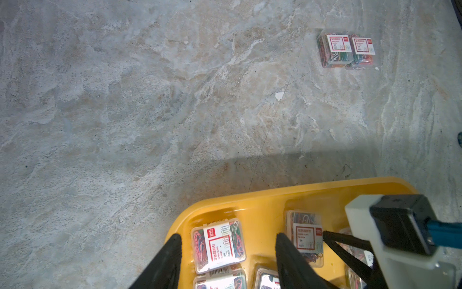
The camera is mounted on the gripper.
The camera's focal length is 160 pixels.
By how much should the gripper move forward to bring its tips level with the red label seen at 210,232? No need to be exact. 8 cm
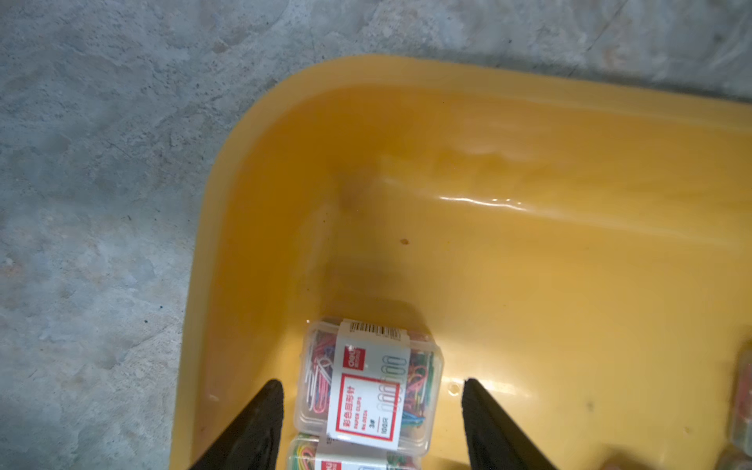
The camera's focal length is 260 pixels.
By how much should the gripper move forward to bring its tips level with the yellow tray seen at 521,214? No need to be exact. 7 cm
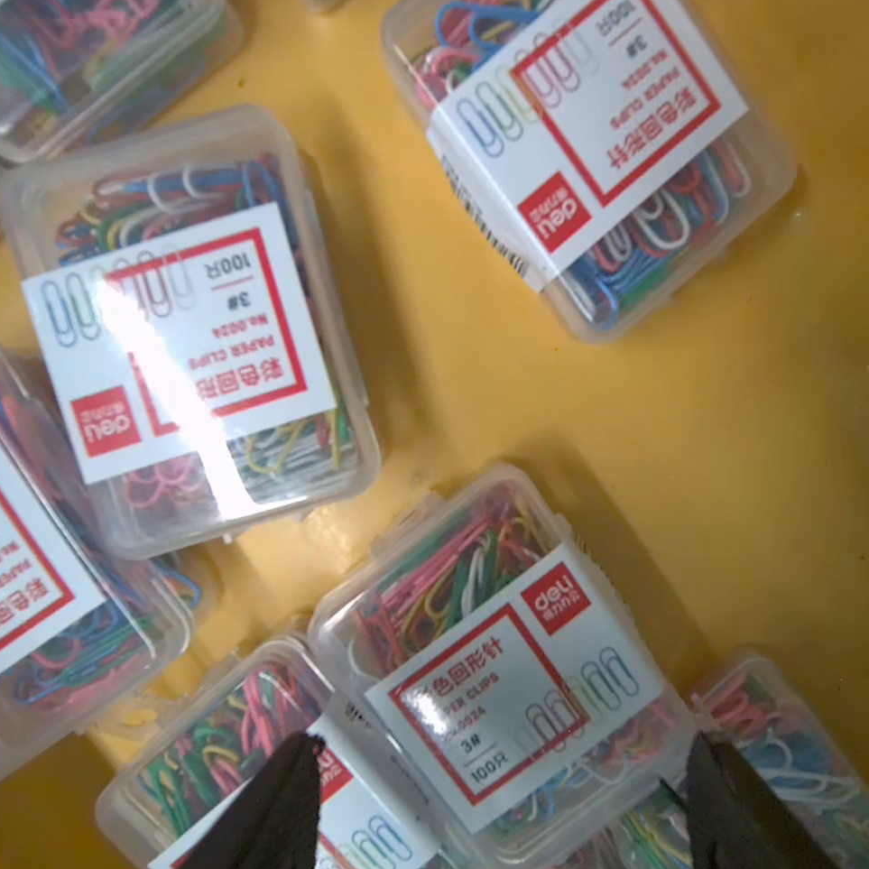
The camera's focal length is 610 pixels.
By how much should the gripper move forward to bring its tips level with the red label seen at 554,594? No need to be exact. 3 cm
